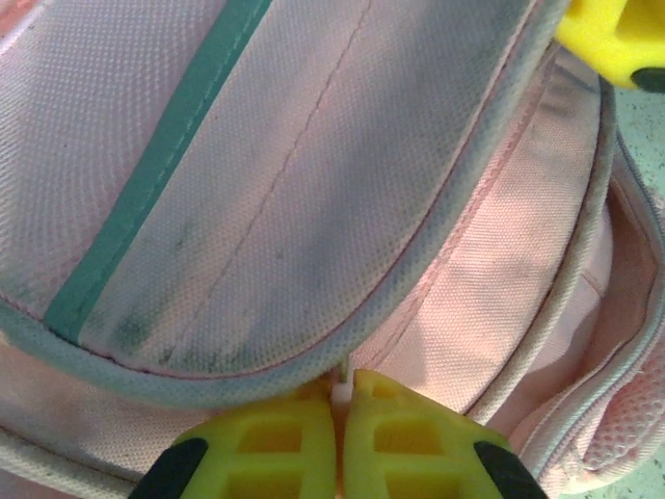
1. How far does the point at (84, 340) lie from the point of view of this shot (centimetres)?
Approximately 8.3 centimetres.
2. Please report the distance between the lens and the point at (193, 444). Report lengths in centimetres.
Approximately 6.1 centimetres.
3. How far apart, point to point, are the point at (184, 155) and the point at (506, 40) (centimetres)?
Approximately 7.0 centimetres.
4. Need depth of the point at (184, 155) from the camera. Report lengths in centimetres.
Approximately 9.0 centimetres.
